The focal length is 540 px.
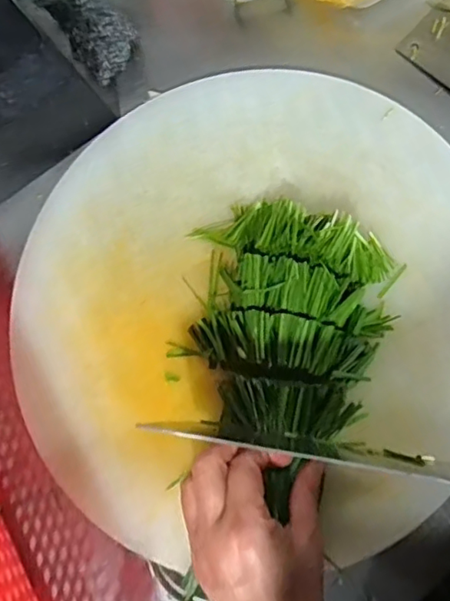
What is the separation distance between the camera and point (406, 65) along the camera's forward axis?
433 millimetres

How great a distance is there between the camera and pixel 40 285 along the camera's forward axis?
17.21 inches

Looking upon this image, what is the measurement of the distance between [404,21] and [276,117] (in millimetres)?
162

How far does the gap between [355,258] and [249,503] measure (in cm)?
16.6

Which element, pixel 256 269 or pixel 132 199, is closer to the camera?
pixel 256 269

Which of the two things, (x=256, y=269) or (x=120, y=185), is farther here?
(x=120, y=185)

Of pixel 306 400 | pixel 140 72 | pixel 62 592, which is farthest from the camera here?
pixel 140 72

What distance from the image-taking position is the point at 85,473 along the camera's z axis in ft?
1.368

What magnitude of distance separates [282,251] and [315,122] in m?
0.124

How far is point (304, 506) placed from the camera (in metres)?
0.362

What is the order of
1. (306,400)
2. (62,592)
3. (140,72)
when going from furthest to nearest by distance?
(140,72) > (62,592) > (306,400)

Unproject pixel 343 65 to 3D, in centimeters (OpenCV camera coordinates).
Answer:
(10.9, -21.7, 45.7)

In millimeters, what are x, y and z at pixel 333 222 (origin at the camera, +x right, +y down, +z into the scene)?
(79, -57, 375)

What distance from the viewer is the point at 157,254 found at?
0.430 m

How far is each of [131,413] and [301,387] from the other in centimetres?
12.1

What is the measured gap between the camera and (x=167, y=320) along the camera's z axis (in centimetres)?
42.1

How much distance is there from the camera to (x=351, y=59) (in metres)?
0.455

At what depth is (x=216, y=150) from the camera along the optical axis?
43.0 cm

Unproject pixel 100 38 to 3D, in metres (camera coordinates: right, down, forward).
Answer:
(-0.104, -0.223, 0.445)

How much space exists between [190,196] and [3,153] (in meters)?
0.145

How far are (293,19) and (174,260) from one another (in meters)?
0.269

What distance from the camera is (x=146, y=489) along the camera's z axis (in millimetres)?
410
